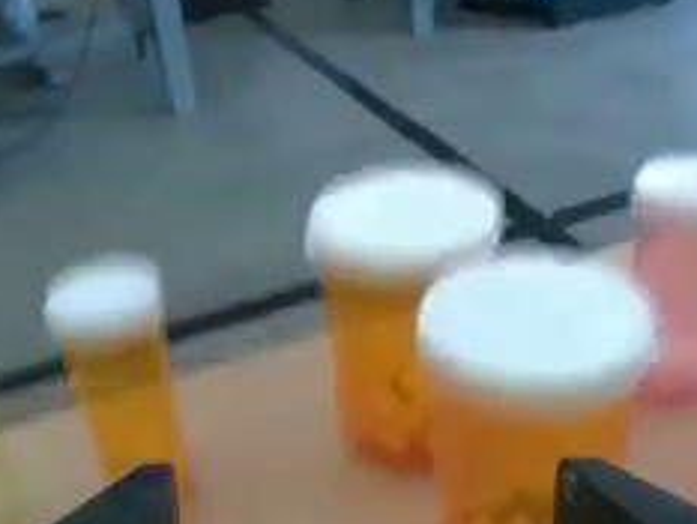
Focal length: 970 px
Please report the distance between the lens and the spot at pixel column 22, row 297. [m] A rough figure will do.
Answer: 2.1 m
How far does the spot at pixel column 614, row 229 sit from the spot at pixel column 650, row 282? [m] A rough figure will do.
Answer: 2.0 m
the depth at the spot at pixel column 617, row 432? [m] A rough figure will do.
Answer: 0.2 m
